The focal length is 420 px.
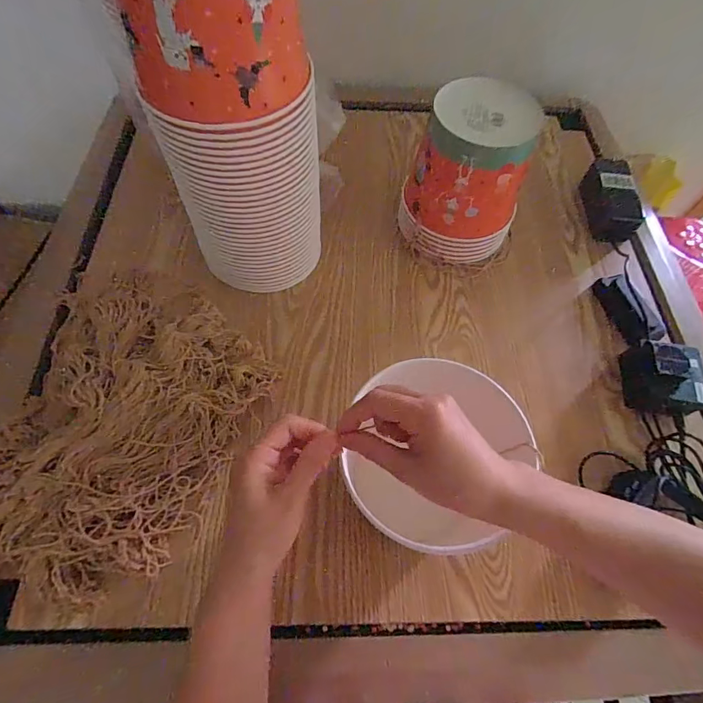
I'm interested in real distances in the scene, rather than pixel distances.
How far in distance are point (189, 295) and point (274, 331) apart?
0.404 ft

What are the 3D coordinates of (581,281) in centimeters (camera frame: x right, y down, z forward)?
(33.3, -10.1, 61.1)

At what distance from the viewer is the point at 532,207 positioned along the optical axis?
2.177 feet

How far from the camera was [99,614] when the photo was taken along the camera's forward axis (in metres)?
0.40

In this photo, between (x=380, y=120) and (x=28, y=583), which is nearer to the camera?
(x=28, y=583)

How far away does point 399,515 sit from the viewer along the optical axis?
476 millimetres

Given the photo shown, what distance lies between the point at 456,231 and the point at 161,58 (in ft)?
1.21

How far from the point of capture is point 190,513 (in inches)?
17.21

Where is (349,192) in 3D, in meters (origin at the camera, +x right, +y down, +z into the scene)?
(-0.004, -0.251, 0.665)

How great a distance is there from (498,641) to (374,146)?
2.420 ft

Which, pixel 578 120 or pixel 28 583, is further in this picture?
pixel 578 120

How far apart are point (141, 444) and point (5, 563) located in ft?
0.52

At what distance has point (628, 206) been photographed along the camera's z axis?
0.64 m

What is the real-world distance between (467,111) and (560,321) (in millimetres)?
299

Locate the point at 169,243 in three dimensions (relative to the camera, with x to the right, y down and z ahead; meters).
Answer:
(-0.263, -0.156, 0.609)

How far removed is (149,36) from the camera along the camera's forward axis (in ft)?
1.03

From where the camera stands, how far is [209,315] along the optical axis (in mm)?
534

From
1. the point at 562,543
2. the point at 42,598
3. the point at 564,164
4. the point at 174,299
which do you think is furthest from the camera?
the point at 564,164

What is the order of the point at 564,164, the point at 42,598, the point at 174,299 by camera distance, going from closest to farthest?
the point at 42,598 → the point at 174,299 → the point at 564,164

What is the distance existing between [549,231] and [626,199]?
119mm

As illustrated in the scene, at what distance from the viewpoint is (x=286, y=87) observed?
0.36 m

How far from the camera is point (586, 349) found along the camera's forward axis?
21.95 inches

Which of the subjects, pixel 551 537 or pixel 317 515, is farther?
pixel 317 515
